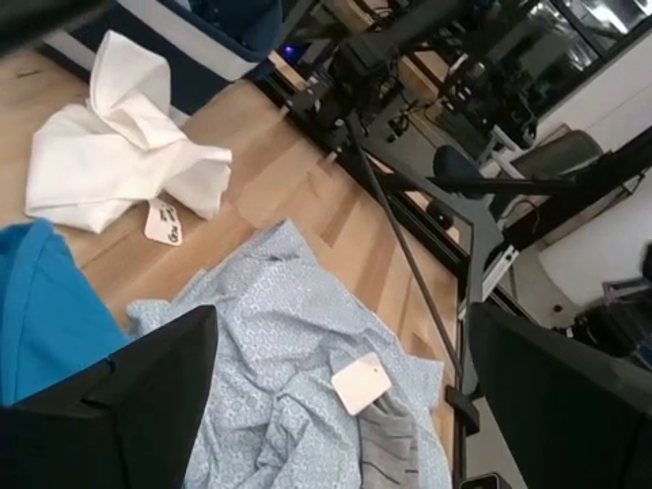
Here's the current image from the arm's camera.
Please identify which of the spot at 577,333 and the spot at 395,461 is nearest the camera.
The spot at 395,461
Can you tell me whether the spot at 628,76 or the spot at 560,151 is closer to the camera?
The spot at 560,151
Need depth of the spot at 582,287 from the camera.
390.0 cm
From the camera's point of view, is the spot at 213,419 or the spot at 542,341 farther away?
The spot at 213,419
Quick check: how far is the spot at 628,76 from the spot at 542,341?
470.9 cm
